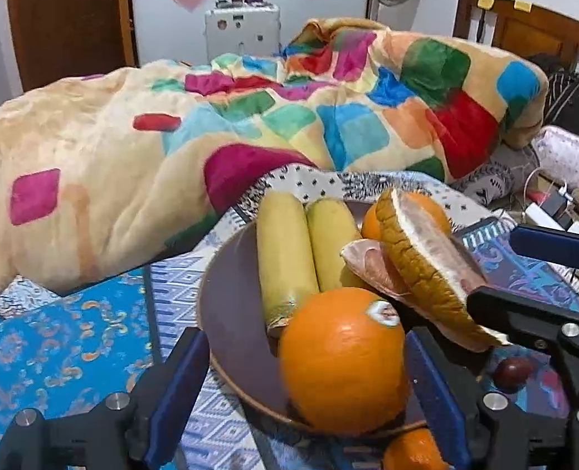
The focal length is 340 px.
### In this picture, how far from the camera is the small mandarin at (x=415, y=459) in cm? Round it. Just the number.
12

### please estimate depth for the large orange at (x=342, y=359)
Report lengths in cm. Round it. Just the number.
12

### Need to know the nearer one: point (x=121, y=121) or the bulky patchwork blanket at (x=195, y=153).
bulky patchwork blanket at (x=195, y=153)

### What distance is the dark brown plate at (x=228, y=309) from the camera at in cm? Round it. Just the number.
21

